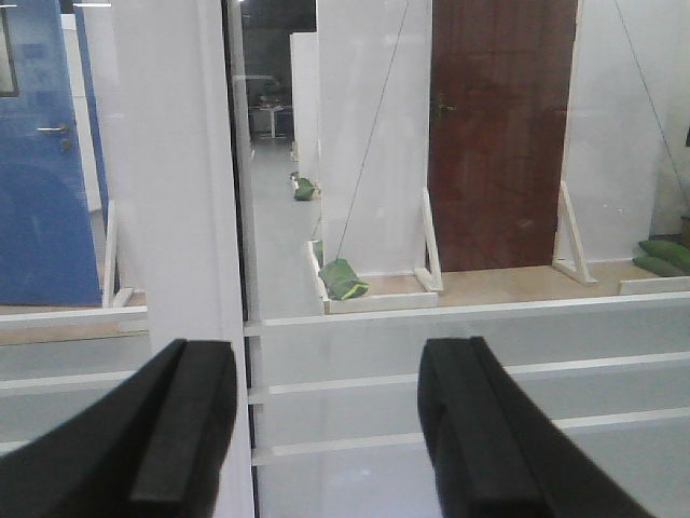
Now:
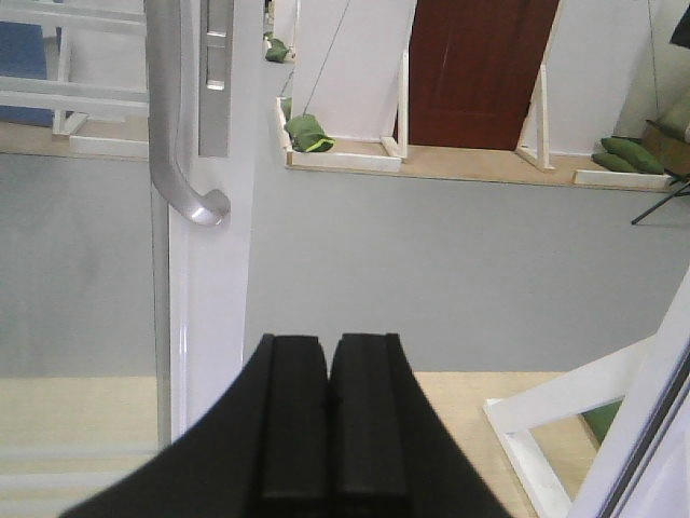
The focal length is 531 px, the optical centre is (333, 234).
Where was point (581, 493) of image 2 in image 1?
out of view
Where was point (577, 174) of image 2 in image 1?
[621, 285]
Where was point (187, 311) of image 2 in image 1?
out of view
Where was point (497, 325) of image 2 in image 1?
hidden
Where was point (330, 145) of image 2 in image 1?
[365, 289]
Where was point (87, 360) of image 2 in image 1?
out of view
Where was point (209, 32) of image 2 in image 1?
hidden
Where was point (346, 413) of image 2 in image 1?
on the gripper
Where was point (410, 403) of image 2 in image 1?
on the gripper
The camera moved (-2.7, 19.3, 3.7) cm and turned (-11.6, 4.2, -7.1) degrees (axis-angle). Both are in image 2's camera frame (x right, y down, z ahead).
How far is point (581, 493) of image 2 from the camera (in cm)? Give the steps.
In image 1: out of view, so can't triangulate
Depth ≈ 89.0 cm
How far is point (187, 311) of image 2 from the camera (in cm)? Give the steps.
In image 1: out of view, so can't triangulate
Depth ≈ 54.5 cm
